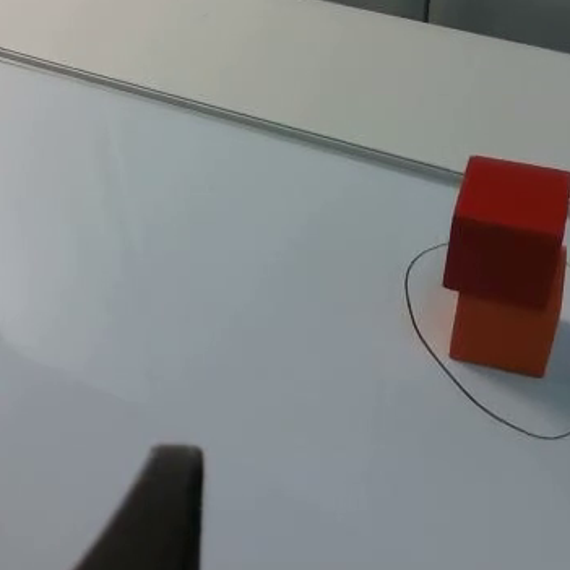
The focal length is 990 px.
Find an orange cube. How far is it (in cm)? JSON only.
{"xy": [504, 336], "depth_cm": 49.5}
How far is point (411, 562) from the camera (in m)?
0.436
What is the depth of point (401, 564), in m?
0.436
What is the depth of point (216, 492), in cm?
46.8
